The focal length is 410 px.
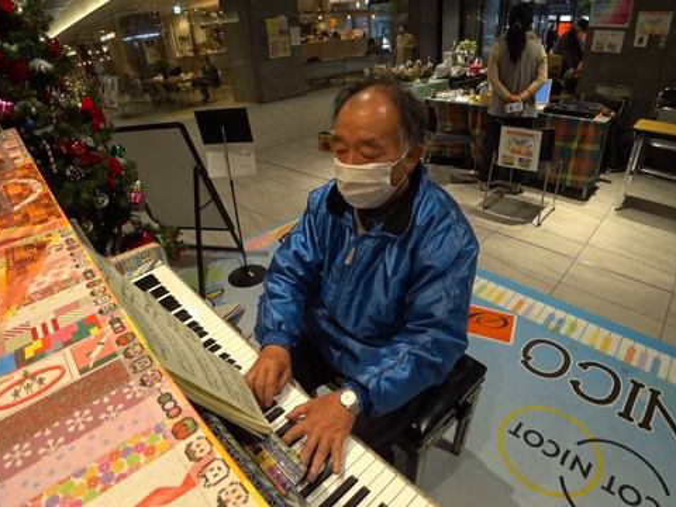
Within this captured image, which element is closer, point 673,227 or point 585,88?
point 673,227

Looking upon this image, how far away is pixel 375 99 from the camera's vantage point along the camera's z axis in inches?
47.2

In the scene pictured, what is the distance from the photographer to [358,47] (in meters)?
13.1

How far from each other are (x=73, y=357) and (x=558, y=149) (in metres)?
4.88

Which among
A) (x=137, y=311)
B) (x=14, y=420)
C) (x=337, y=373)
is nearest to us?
(x=14, y=420)

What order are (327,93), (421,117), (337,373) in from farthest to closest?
(327,93) > (337,373) > (421,117)

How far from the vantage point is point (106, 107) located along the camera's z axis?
3070 millimetres

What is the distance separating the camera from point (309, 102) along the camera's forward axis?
10.0 meters

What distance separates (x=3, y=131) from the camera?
88.2 inches

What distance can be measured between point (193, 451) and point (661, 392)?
8.38 feet

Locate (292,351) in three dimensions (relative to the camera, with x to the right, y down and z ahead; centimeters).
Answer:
(-18, 38, 161)

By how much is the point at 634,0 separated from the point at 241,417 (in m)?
6.38

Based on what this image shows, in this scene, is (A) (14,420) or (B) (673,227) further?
(B) (673,227)

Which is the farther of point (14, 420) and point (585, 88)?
point (585, 88)

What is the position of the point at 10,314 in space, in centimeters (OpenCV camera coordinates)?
(-69, 13, 85)

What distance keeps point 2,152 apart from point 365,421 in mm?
1883

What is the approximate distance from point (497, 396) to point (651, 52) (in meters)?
5.11

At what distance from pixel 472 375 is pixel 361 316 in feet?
1.41

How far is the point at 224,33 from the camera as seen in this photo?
9.69 m

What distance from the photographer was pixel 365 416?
1328mm

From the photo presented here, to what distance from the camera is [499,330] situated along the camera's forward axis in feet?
8.79

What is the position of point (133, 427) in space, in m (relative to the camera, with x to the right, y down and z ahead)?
(-0.31, 0.27, 0.63)

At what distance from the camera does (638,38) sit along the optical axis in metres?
5.03
